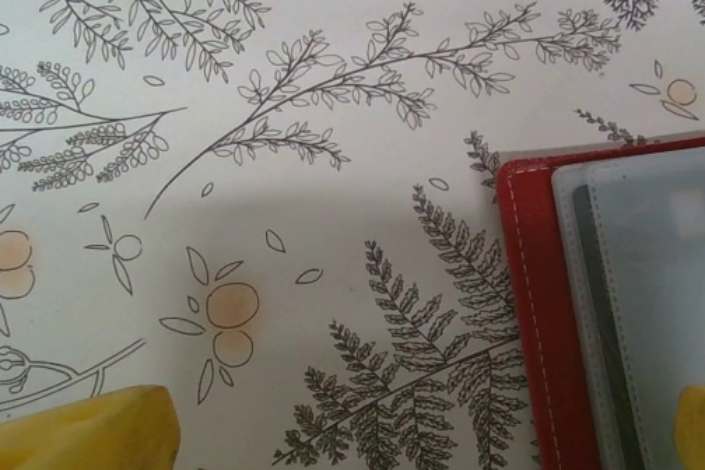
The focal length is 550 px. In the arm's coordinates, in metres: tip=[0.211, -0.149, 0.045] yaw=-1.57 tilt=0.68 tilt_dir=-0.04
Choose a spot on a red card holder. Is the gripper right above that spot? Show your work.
Red card holder: pixel (550, 340)
Going straight down, the gripper lands at: (440, 388)
Gap right in the image ≈ 0.025 m
Gap up in the image ≈ 0.011 m
Image right, in the arm's axes = (cos(yaw), sin(yaw)) = (cos(-1.57), sin(-1.57)) = (0.001, -1.000)
Image up, in the arm's axes = (-sin(yaw), cos(yaw)) = (1.000, 0.001)
Move = gap right * image right + gap up * image up = 0.025 * (0.001, -1.000) + 0.011 * (1.000, 0.001) = (0.011, -0.025) m
Target = tip + move = (0.211, -0.149) + (0.011, -0.025) = (0.222, -0.174) m
Length of the move = sqrt(0.011^2 + (-0.025)^2) = 0.027 m
Lined up (within 0.02 m)? 0.027 >= 0.02, so no
